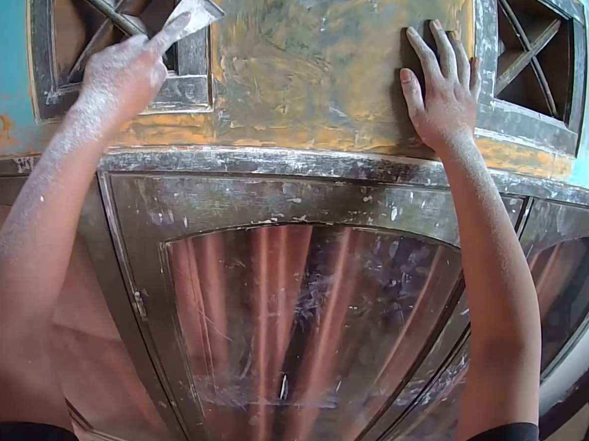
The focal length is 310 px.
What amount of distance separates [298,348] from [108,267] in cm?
61.4

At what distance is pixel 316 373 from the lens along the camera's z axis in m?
0.950

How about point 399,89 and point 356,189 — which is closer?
point 399,89

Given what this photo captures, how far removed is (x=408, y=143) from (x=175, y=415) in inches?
41.04

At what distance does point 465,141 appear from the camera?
334mm

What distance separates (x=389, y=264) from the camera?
1.716ft

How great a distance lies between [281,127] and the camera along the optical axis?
0.379 metres

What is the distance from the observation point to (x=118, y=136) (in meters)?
0.371

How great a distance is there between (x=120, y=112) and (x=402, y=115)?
0.341 m

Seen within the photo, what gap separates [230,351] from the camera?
1001 mm

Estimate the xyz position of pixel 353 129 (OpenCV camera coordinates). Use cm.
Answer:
(8.1, -11.8, 38.2)

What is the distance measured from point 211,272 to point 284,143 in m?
0.524

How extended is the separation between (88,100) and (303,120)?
25.7 cm

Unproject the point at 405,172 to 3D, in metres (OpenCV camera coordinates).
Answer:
(0.162, -0.066, 0.412)

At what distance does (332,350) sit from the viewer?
88.5 cm

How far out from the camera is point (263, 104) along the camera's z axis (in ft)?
1.191

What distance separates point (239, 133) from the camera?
15.10 inches

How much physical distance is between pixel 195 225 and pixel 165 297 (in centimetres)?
18.7

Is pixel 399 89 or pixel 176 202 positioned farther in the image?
pixel 176 202

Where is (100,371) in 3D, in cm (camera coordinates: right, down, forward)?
(-89.6, 75.4, 111.8)
